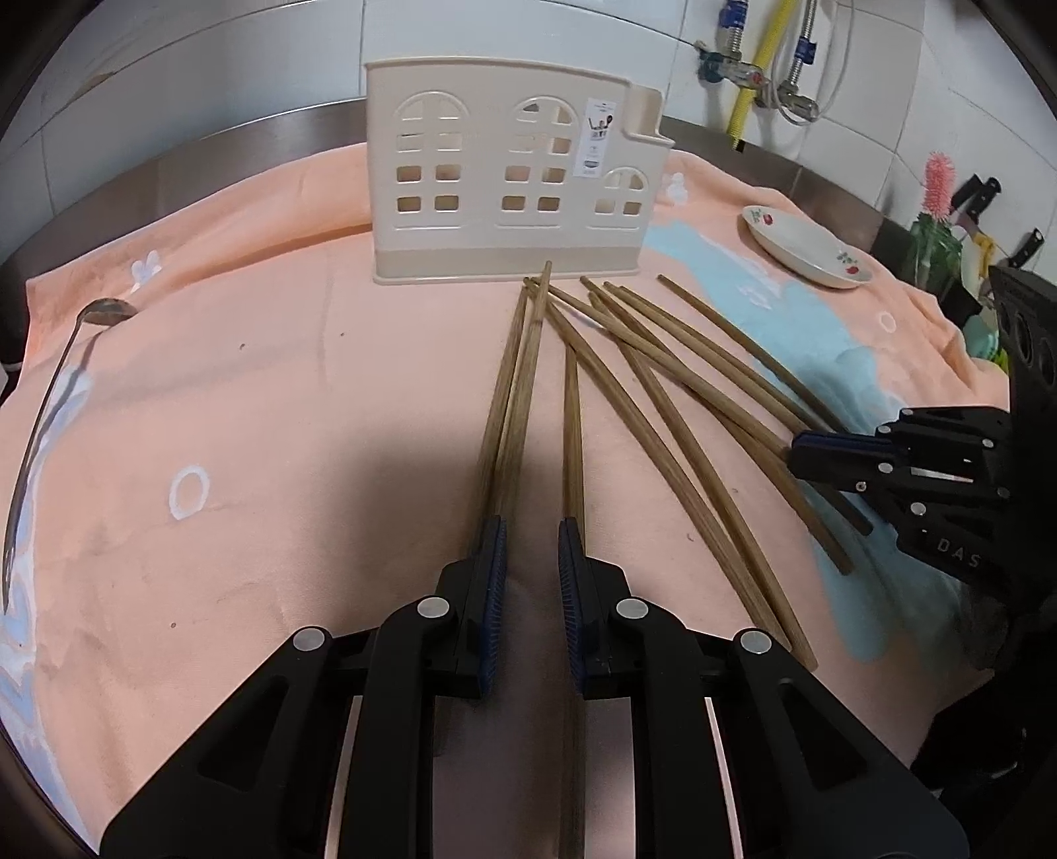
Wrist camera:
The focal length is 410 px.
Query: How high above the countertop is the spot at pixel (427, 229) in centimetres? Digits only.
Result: 3.5
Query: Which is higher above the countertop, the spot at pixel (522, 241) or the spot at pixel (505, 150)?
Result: spot at pixel (505, 150)
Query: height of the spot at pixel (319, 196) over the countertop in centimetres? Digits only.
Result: 3.8
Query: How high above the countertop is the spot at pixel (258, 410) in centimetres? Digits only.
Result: 0.0
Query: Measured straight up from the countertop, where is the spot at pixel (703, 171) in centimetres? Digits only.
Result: 6.1
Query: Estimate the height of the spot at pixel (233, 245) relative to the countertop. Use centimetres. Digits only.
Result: 1.8
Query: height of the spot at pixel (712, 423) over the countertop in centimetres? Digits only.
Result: 0.0
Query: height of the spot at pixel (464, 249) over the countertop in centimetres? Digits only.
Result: 2.0
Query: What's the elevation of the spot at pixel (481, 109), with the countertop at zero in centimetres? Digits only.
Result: 11.0
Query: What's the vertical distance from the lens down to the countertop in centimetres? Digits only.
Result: 13.1
